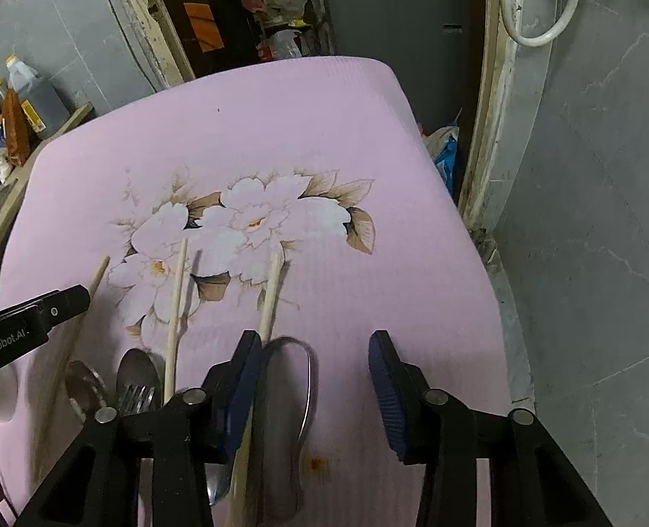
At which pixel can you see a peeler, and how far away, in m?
(305, 374), 0.126 m

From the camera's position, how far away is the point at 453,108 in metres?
0.969

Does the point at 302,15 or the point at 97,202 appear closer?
the point at 97,202

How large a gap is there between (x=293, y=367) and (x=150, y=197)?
0.189 metres

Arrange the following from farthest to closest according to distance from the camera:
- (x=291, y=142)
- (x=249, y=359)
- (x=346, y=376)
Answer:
(x=291, y=142)
(x=346, y=376)
(x=249, y=359)

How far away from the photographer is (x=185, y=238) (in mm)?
186

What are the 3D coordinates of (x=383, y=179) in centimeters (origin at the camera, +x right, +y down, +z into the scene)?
(3.7, -5.2, 18.1)

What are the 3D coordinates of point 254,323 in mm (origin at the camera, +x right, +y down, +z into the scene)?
(-34, 29, 144)

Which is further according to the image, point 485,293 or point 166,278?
point 166,278

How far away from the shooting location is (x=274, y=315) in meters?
0.145

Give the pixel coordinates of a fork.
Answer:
(136, 398)

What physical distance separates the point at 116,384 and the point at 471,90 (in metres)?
0.880

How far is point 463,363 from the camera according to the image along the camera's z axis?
12.0cm

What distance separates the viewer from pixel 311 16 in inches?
43.34

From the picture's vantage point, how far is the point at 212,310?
15.3 cm

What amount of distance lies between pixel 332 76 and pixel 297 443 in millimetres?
296

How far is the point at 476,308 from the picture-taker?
0.133 meters

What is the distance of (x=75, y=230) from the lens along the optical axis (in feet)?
0.722

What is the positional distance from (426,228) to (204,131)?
8.53 inches
